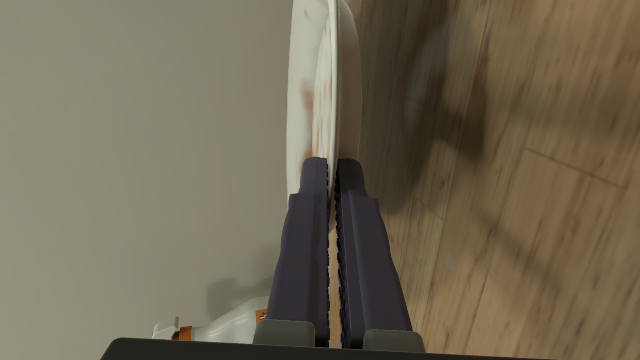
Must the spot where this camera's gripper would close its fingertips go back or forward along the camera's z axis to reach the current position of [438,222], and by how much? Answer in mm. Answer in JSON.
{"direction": "forward", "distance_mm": 51}

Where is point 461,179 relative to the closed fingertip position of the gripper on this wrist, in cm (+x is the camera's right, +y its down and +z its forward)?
(7.4, 0.3, 2.6)

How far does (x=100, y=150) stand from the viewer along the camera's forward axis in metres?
0.54

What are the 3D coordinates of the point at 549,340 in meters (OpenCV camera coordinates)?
(0.096, 0.067, 0.146)

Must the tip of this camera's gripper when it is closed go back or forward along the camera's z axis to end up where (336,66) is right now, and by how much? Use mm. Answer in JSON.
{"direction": "back", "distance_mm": 47}

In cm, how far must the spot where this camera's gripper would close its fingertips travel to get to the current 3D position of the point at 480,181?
7.8

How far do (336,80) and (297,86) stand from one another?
207mm

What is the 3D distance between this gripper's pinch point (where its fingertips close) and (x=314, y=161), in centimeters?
1.4

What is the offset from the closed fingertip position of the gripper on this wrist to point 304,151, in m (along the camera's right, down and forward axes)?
(-0.020, -0.023, 0.155)

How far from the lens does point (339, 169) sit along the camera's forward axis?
0.15m

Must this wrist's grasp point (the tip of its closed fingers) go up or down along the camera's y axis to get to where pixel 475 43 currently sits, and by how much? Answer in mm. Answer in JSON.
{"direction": "up", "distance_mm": 66}

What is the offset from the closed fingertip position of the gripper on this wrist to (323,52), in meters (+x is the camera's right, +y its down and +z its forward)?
(-0.003, -0.092, 0.091)

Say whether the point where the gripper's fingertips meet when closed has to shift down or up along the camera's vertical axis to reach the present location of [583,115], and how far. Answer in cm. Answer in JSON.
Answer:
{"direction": "up", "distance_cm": 2.0}

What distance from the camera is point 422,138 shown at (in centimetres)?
23.1

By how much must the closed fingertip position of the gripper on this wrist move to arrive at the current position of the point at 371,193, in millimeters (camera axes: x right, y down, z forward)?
(42, 16, 154)

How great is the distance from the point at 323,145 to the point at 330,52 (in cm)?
6.5

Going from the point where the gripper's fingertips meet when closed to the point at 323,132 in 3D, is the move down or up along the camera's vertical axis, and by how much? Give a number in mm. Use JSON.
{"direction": "up", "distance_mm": 32}

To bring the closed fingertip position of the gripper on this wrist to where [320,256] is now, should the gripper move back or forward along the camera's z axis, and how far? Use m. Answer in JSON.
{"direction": "back", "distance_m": 0.069}

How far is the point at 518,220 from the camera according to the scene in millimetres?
157
